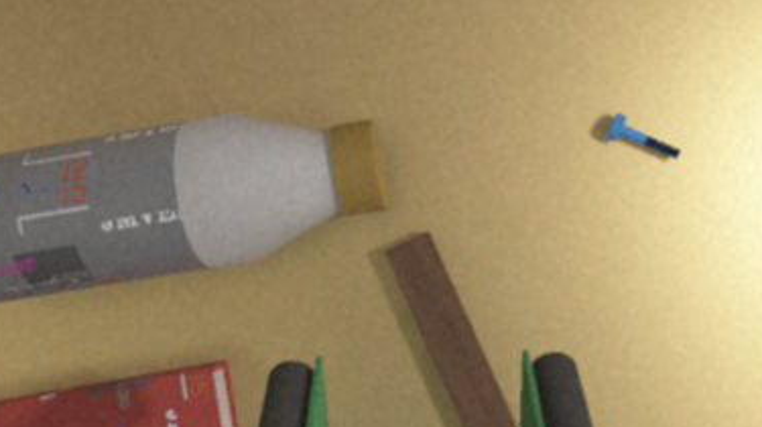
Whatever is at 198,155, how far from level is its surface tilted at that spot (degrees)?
24°
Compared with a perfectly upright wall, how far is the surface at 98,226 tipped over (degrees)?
74°
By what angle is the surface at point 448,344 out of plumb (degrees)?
90°
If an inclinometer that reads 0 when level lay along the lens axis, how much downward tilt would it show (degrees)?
82°
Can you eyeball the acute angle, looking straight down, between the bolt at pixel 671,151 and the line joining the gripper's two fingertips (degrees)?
27°
